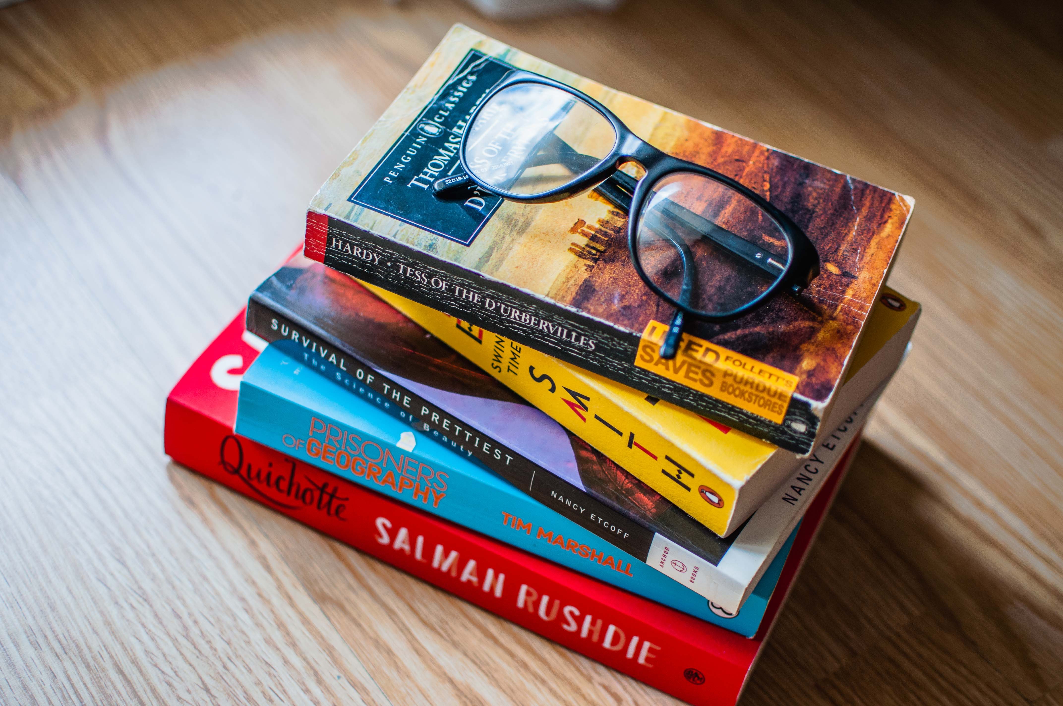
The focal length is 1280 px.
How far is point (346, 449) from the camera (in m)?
0.444
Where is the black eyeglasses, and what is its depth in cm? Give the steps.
Location: (662, 205)
Opposite edges: (477, 109), (799, 291)
Apparent size = √((799 − 477)² + (291 − 109)²) = 370 px
Actual size ≈ 12.1 cm
Distance = focal length × actual size / apparent size = 1280 × 12.1 / 370 = 41.9 cm
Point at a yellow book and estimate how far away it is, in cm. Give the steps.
Location: (665, 427)
Opposite edges: (364, 283), (844, 415)
Apparent size = √((844 − 364)² + (415 − 283)²) = 498 px
Actual size ≈ 15.8 cm
Distance = focal length × actual size / apparent size = 1280 × 15.8 / 498 = 40.6 cm
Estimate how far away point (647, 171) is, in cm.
41.6
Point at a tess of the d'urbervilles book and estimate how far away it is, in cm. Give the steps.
Location: (590, 255)
Opposite edges: (339, 166), (862, 328)
Apparent size = √((862 − 339)² + (328 − 166)²) = 548 px
Actual size ≈ 17.4 cm
Distance = focal length × actual size / apparent size = 1280 × 17.4 / 548 = 40.6 cm
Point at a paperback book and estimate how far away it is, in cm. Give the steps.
Location: (518, 432)
Opposite edges: (257, 293), (768, 559)
Apparent size = √((768 − 257)² + (559 − 293)²) = 576 px
Actual size ≈ 19.2 cm
Distance = focal length × actual size / apparent size = 1280 × 19.2 / 576 = 42.7 cm
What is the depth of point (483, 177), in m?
0.422
